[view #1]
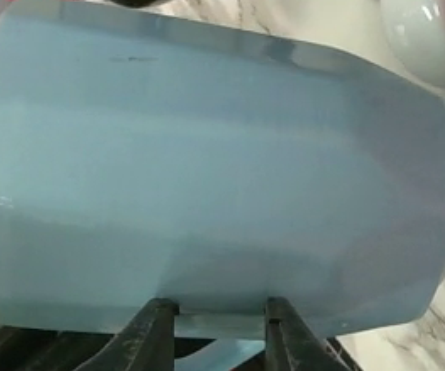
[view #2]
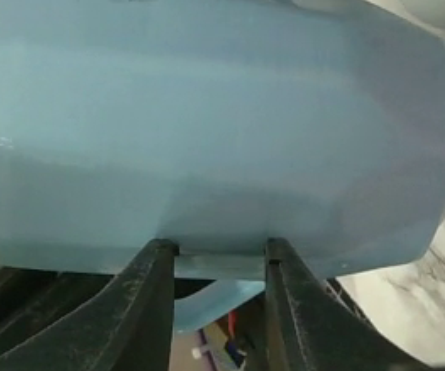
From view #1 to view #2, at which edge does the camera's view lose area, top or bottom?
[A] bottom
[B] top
B
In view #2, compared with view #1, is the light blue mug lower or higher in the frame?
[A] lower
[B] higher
B
